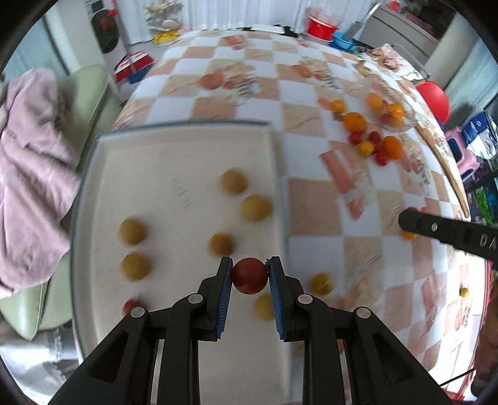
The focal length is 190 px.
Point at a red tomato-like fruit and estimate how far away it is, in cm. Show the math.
Pixel: (249, 273)
Opposite edges: (249, 257), (249, 294)
Size in pixels = 294 - 257 = 37 px
Actual size ≈ 2.2 cm
Distance from the camera = focal length * actual size / size in pixels = 190 * 2.2 / 37 = 11.3 cm
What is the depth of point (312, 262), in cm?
18.5
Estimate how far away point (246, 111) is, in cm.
23.8
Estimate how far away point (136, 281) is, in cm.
15.6
